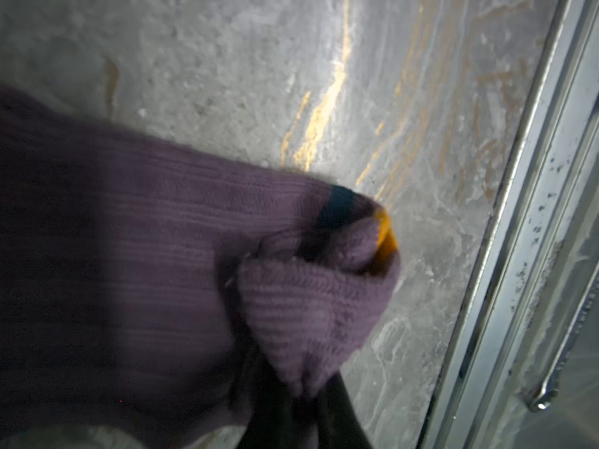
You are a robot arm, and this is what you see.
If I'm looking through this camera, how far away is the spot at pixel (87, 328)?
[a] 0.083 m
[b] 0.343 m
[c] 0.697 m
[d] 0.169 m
a
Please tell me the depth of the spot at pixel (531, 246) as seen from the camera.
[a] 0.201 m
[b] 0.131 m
b
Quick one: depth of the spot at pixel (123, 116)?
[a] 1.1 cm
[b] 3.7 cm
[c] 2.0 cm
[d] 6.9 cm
d
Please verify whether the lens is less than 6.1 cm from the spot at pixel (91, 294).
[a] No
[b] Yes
a
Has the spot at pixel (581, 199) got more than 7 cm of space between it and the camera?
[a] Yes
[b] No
a
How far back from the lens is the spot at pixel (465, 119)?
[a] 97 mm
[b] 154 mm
a
